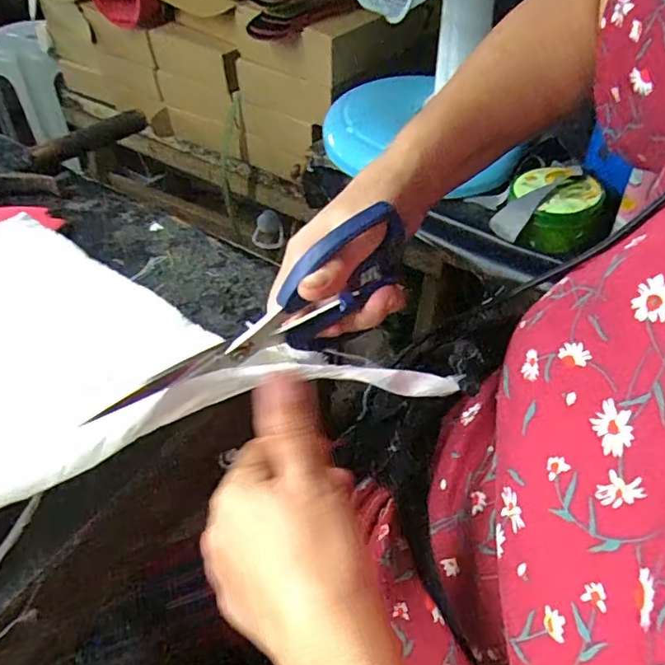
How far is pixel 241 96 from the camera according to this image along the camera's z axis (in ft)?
2.994

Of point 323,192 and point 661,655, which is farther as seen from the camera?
point 323,192

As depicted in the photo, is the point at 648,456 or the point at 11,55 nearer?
the point at 648,456

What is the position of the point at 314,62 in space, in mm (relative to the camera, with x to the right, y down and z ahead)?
(-30, -451, 854)

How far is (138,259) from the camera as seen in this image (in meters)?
0.467

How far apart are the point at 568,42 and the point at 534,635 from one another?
322 mm

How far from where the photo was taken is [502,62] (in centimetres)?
31.1

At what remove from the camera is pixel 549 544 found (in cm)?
21.9

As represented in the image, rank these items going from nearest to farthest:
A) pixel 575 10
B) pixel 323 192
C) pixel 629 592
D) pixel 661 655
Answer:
pixel 661 655 → pixel 629 592 → pixel 575 10 → pixel 323 192

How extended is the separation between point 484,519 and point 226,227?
1365 millimetres

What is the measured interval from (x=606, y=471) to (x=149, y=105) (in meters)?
1.367

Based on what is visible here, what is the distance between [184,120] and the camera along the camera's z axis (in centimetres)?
116.3

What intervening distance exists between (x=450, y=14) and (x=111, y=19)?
0.806 metres

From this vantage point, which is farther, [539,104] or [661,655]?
[539,104]

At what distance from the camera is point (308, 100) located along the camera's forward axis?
903 millimetres

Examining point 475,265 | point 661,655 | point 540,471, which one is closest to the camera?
point 661,655

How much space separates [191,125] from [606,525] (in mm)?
1177

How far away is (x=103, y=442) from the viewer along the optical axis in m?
0.260

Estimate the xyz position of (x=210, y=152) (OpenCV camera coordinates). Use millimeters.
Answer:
(-278, -412, 1179)

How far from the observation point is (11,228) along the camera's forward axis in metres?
0.419

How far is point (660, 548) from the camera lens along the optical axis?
0.177 meters

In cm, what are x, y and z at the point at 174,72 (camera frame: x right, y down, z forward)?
(-33.4, -55.1, 109.2)

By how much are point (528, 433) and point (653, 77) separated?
0.199 m
